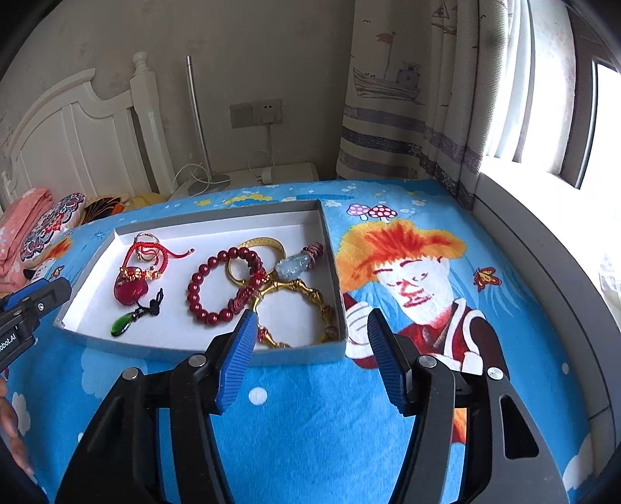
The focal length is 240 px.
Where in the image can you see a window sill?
(543,240)

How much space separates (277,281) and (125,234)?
24.1 centimetres

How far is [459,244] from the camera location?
0.24 m

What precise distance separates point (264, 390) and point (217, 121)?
0.83 m

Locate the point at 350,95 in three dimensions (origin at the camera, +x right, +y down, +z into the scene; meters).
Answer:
(0.095, -0.392, 0.484)

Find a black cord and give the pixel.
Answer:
[121, 325]

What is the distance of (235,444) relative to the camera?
0.11 metres

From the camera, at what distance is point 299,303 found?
190mm

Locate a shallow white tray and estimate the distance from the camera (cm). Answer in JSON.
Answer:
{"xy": [217, 228], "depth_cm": 26.6}

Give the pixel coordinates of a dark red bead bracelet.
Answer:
(217, 287)

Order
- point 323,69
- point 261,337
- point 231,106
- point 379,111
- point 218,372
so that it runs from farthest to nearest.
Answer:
point 231,106
point 323,69
point 379,111
point 261,337
point 218,372

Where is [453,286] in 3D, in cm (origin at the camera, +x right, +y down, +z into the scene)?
(13.4, 2.8, 19.7)

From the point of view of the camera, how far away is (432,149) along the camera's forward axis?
1.220ft

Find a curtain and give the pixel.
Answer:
(427, 97)

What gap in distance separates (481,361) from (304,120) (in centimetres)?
80.9

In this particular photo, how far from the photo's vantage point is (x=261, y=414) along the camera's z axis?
12.7 centimetres

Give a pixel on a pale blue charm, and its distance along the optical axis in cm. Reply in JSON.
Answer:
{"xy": [290, 267], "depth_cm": 19.6}

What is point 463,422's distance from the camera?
0.352ft

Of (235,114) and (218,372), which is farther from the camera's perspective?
(235,114)

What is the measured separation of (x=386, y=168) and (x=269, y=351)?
490 mm

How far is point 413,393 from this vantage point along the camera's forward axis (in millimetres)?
64

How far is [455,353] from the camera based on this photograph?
148mm

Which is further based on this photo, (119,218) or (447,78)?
(119,218)
